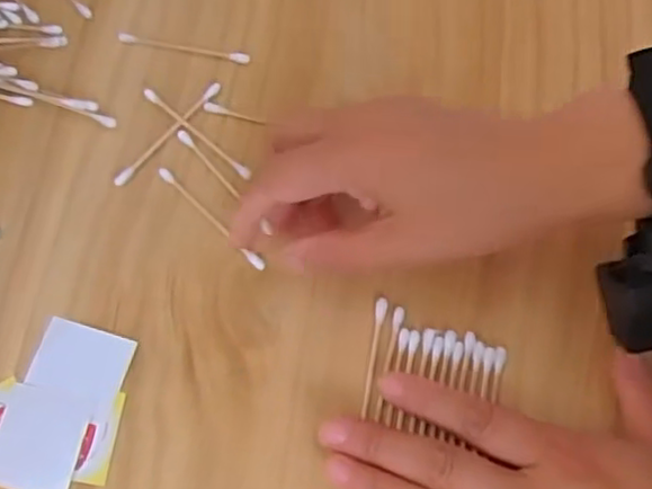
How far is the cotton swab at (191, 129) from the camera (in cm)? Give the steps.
Endpoints: (145, 88), (250, 175)
Physical size ≈ 6.8 cm
Apparent size = √((250 - 145)² + (175 - 88)²) = 136 px
Focal length ≈ 740 px
Distance from the camera = focal length · physical size / apparent size = 740 · 6.8 / 136 = 37.0 cm
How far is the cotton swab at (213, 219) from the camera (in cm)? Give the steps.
Endpoints: (158, 168), (264, 269)
Physical size ≈ 7.0 cm
Apparent size = √((264 - 158)² + (269 - 168)²) = 146 px
Distance from the camera = focal length · physical size / apparent size = 740 · 7.0 / 146 = 35.5 cm
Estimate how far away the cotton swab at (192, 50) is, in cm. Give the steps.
Endpoints: (117, 36), (251, 60)
Physical size ≈ 7.1 cm
Apparent size = √((251 - 117)² + (60 - 36)²) = 136 px
Distance from the camera = focal length · physical size / apparent size = 740 · 7.1 / 136 = 38.6 cm
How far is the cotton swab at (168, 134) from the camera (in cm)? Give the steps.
Endpoints: (115, 185), (219, 83)
Physical size ≈ 7.3 cm
Apparent size = √((219 - 115)² + (185 - 83)²) = 146 px
Distance from the camera = focal length · physical size / apparent size = 740 · 7.3 / 146 = 37.0 cm
